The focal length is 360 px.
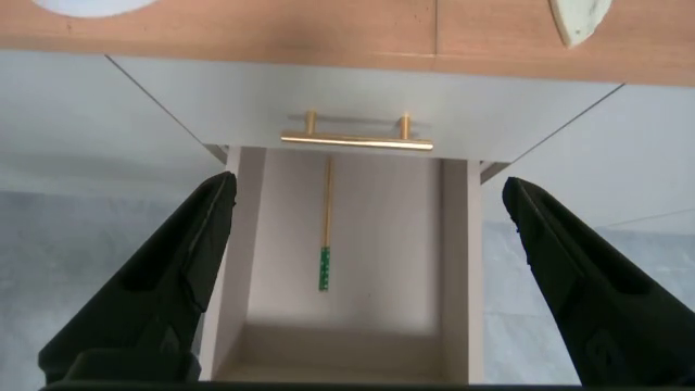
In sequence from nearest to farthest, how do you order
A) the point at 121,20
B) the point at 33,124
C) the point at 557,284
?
the point at 557,284 < the point at 121,20 < the point at 33,124

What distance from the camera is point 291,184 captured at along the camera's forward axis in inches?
25.53

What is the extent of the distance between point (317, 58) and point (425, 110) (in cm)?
13.2

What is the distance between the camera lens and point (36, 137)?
430 millimetres

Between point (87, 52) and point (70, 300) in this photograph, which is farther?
point (70, 300)

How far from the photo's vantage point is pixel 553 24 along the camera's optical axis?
250 millimetres

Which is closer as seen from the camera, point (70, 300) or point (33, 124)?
point (33, 124)

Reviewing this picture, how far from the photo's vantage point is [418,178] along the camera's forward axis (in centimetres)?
64.9

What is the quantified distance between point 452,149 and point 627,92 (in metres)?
0.178

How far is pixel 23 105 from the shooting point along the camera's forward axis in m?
0.343

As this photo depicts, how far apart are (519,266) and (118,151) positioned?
0.953 meters

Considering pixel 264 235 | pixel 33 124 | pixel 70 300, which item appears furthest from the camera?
pixel 70 300

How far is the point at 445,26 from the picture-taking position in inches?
9.83

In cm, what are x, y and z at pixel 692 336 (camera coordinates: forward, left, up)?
(6.5, -6.3, -2.6)

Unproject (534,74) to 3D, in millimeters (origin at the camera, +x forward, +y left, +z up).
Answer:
(254, -136, 87)

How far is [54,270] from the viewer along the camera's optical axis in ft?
3.213

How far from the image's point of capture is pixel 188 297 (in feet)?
0.283

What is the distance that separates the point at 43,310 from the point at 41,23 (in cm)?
104.8

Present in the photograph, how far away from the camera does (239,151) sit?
52.0 cm

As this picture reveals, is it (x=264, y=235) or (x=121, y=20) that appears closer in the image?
(x=121, y=20)

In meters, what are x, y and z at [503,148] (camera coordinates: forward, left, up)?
(0.422, -0.188, 0.055)

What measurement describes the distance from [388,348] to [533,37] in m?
0.497

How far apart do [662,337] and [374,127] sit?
0.329 metres
